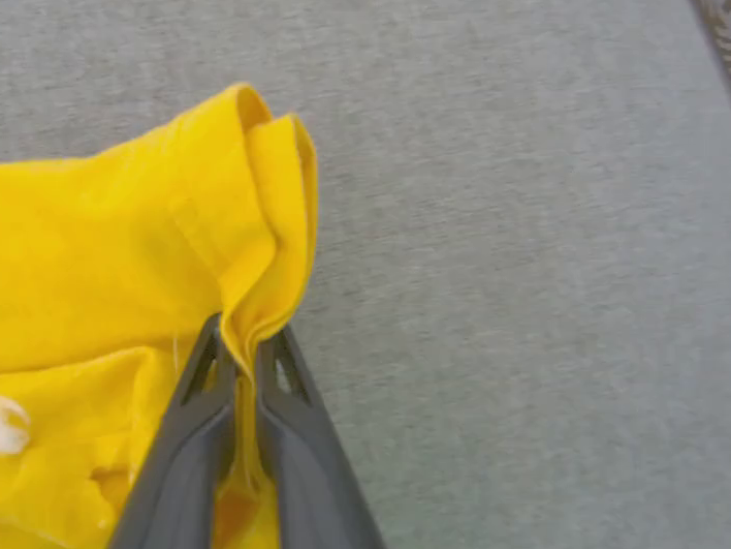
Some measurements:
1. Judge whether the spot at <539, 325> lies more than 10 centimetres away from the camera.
Yes.
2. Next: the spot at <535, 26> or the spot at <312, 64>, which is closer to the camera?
spot at <312, 64>
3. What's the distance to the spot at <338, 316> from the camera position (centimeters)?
13.9
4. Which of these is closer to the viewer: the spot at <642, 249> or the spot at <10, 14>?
spot at <10, 14>
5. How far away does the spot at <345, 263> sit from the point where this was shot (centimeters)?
14.1
